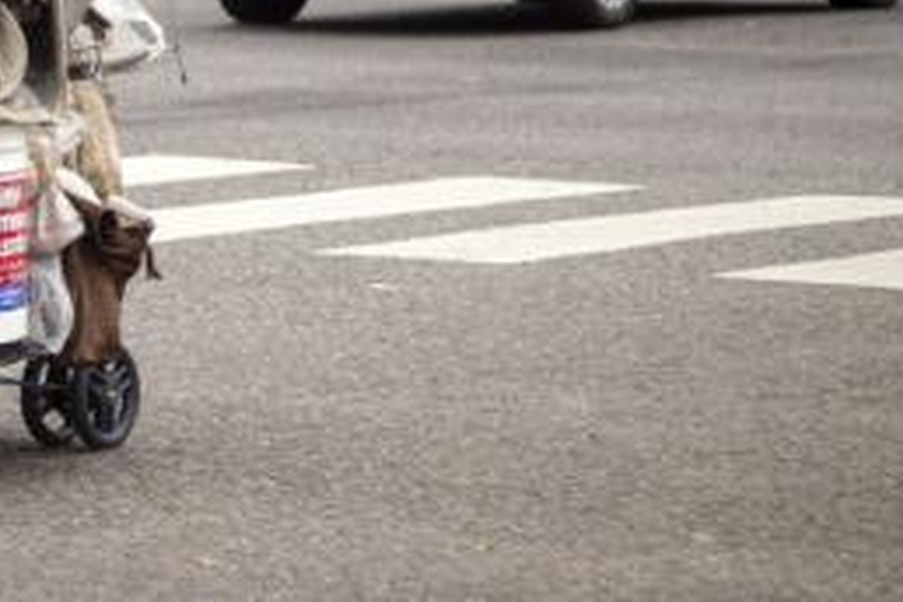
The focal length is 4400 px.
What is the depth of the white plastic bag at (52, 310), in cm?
817.2
